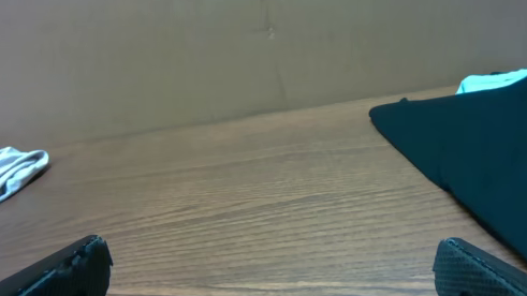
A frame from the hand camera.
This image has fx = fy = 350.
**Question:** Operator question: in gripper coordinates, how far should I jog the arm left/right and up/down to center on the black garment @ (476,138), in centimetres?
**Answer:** In the gripper's own frame, pointing the fingers straight at the black garment @ (476,138) calls for a shift of 23.8 cm right and 10.9 cm down.

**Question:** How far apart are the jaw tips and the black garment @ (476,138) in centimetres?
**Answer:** The black garment lies roughly 39.5 cm from the fingertips.

